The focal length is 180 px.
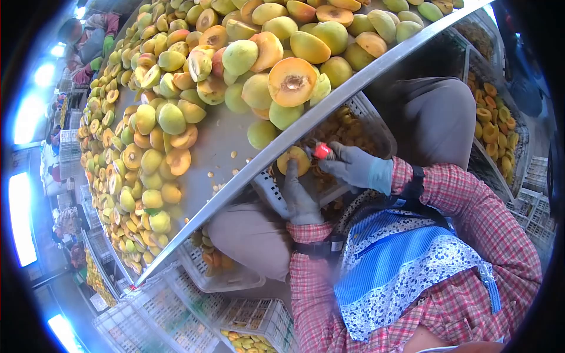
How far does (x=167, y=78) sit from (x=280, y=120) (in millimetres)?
259

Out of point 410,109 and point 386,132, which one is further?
point 386,132

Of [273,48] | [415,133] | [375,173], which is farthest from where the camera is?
[415,133]

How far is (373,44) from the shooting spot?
19.8 centimetres

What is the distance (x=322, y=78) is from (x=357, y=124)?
30.5 centimetres

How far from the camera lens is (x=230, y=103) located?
27.3 cm

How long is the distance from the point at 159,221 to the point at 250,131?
0.317 metres

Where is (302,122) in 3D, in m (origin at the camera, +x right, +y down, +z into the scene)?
(0.021, -0.074, 0.236)

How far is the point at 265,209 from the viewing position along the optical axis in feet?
1.206

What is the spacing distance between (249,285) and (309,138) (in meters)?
0.519

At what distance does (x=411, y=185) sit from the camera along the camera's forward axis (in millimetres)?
252

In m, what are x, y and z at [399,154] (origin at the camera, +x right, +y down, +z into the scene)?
(0.269, -0.055, 0.368)

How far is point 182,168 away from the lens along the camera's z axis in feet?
1.050

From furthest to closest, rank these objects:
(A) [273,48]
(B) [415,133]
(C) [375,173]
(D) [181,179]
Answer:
(D) [181,179] > (B) [415,133] > (C) [375,173] > (A) [273,48]

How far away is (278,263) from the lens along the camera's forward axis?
343mm

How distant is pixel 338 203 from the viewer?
67.3cm

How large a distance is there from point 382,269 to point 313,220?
15.6cm

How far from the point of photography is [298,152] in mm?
334

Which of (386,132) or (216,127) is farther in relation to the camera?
(386,132)

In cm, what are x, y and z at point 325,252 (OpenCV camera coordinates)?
(7.9, 15.2, 33.8)

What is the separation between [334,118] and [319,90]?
12.26 inches

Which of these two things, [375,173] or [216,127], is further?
[216,127]

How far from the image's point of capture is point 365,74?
0.674ft
